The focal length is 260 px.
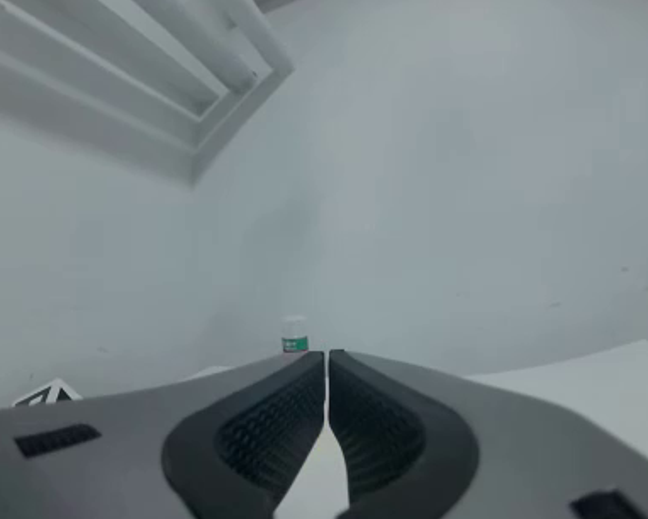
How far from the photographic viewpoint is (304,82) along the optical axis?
0.826 m

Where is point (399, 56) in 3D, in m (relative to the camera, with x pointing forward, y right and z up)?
(0.698, 0.261, 0.683)

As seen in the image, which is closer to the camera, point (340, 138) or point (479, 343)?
point (479, 343)

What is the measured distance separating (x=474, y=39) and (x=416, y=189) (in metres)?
0.585

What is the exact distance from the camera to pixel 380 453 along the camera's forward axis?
3.04 inches

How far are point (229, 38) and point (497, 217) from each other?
4.727 ft

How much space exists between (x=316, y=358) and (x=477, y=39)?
1049 millimetres

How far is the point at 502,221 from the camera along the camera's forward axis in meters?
0.607

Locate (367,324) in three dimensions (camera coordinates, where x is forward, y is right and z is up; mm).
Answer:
(738, 125, -191)

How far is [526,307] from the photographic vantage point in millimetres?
584

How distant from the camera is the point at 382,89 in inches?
28.42

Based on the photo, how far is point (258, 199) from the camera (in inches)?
34.52

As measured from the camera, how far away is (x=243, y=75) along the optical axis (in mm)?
874

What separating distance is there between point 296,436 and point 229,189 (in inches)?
38.03

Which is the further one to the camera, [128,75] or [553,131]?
[128,75]

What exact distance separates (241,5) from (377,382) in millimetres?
991

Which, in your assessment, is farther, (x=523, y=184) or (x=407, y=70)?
(x=407, y=70)

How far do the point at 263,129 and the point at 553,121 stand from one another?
38.51 inches

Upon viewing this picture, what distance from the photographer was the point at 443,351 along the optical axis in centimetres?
66.2

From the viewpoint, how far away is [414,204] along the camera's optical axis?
69.2cm

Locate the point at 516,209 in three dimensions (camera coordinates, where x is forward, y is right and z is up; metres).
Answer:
(0.593, 0.523, 0.124)
